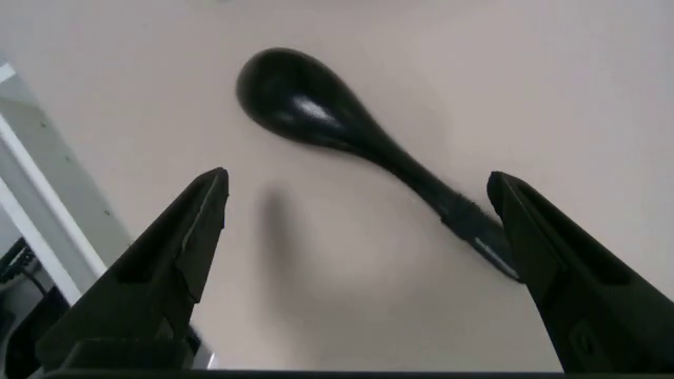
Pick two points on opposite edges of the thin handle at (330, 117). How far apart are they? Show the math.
Actual size ~ 13.4 cm
Edges: (244, 65), (483, 211)
Size in pixels = sqrt((483 - 244)**2 + (211 - 65)**2) = 280 px
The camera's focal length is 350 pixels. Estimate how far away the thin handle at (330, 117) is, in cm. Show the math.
Distance = focal length * actual size / size in pixels = 350 * 13.4 / 280 = 16.8 cm
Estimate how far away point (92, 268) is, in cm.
43.0
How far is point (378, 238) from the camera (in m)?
0.17
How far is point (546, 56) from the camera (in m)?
0.19
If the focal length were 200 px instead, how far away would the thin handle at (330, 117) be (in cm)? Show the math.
Distance = focal length * actual size / size in pixels = 200 * 13.4 / 280 = 9.6 cm
